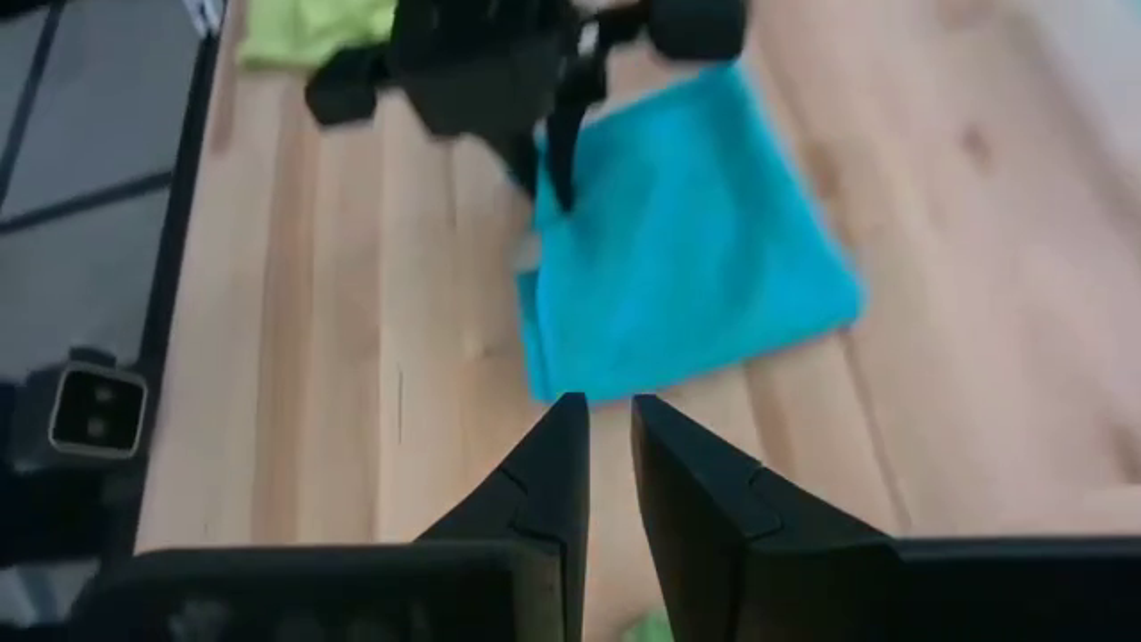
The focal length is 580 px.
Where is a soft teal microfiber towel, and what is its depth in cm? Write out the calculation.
Location: (690, 277)
Opposite edges: (517, 284), (803, 189)
Size in the image = sqrt((803 - 517)^2 + (284 - 189)^2) = 301 px
True size ≈ 13.9 cm
Distance = focal length * true size / size in the image = 580 * 13.9 / 301 = 26.8 cm
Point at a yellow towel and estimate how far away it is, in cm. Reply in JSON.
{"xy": [298, 29], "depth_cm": 40.6}
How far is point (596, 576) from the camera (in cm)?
24.0
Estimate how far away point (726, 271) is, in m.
0.25
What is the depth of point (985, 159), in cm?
26.4
